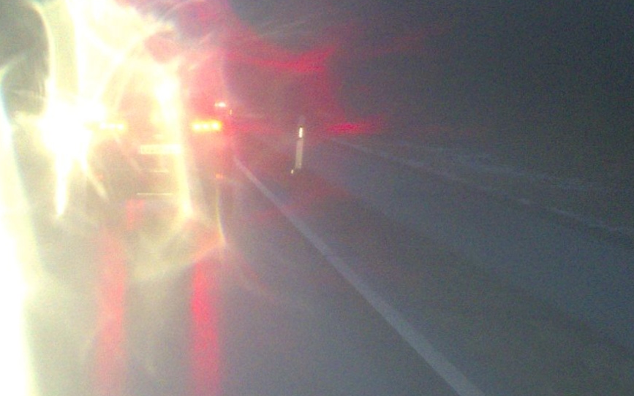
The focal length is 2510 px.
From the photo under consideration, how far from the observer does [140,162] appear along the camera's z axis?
94.0 ft

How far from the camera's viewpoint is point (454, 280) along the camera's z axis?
21121 millimetres

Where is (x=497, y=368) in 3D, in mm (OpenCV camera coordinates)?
(1062, 996, 14848)

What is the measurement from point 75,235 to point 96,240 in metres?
0.25

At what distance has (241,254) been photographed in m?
28.8

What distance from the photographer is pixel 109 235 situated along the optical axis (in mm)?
28654

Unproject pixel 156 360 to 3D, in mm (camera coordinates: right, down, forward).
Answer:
(-1837, 1843, 28608)

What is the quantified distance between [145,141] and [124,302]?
73.1 inches

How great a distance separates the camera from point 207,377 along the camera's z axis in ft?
93.6

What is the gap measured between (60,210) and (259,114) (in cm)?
253

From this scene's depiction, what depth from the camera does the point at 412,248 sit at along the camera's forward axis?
2533cm

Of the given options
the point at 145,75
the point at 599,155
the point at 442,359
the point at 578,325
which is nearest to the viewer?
the point at 442,359

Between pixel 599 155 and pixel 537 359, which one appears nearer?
pixel 537 359

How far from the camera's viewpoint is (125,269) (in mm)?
28674

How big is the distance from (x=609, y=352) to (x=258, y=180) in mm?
13352

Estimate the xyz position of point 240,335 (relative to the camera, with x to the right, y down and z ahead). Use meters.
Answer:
(-0.88, 1.57, 28.69)

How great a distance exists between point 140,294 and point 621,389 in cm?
1546

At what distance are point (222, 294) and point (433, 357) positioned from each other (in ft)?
44.4

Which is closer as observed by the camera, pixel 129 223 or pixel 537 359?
pixel 537 359

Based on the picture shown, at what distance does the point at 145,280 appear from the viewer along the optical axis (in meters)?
28.7

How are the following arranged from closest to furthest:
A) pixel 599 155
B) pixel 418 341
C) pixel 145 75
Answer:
1. pixel 418 341
2. pixel 145 75
3. pixel 599 155

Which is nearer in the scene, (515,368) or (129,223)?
(515,368)

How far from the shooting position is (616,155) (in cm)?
5125
